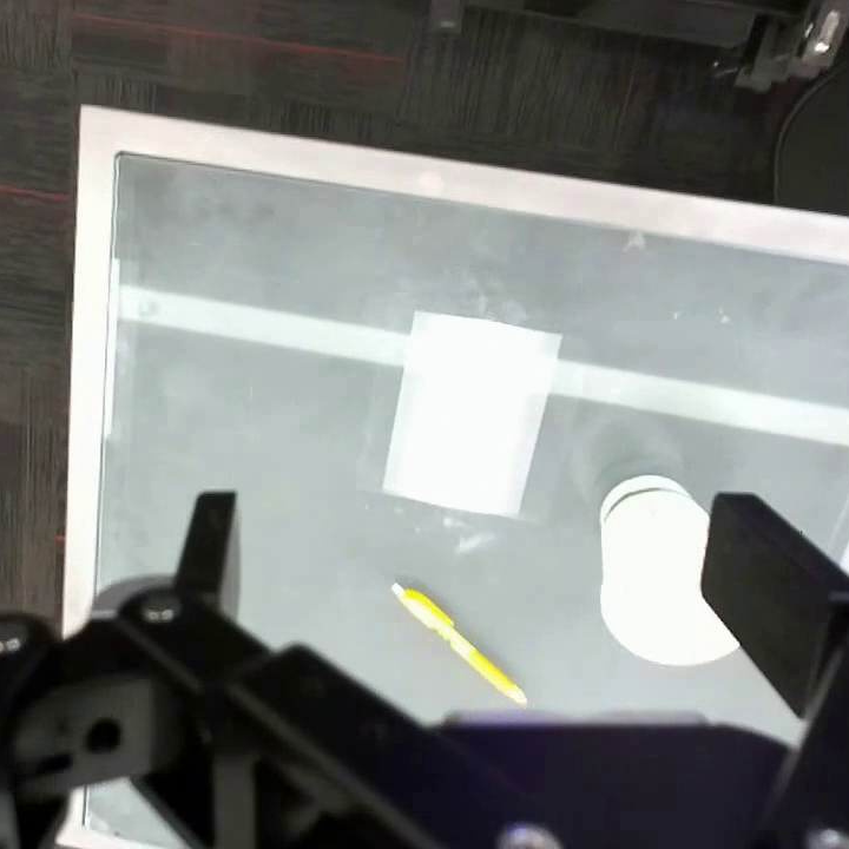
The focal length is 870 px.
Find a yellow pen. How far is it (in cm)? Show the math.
Position in the image: (418, 603)
Endpoints: (394, 582), (526, 701)
Apparent size = √((526 - 394)² + (701 - 582)²) = 178 px
Real size ≈ 14.5 cm
Distance from the camera = focal length × real size / apparent size = 870 × 14.5 / 178 = 70.9 cm
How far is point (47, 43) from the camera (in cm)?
148.4
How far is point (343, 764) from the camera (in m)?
0.081
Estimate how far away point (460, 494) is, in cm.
62.6
